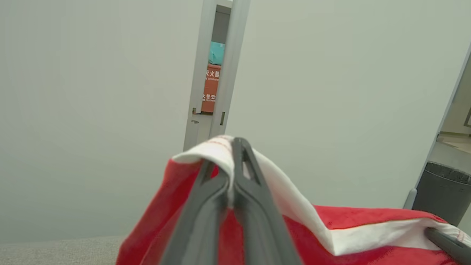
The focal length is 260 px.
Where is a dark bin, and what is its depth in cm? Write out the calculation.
Location: (448, 187)
Edges: (419, 182), (470, 203)
Span in pixels = sqrt((470 - 419)^2 + (203 - 182)^2) = 55 px
Real span ≈ 24.2 cm
Depth = focal length * real span / span in pixels = 260 * 24.2 / 55 = 114.4 cm
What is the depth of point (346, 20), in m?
0.70
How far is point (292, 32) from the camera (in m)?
0.65
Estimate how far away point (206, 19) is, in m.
0.57
